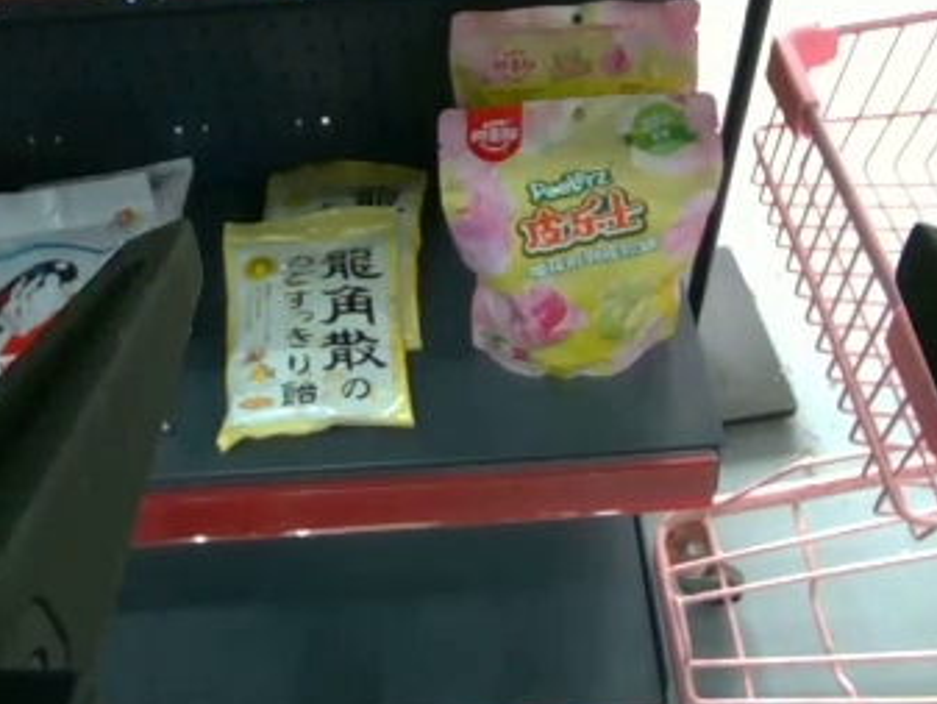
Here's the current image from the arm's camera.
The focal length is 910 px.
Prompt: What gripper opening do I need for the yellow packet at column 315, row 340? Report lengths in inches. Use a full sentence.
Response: To fit around the yellow packet at column 315, row 340, the fingers should spread 4.6 inches.

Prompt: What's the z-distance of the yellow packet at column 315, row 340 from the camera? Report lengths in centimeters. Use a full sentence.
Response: From where the picture was taken, the yellow packet at column 315, row 340 is about 63.7 centimeters away.

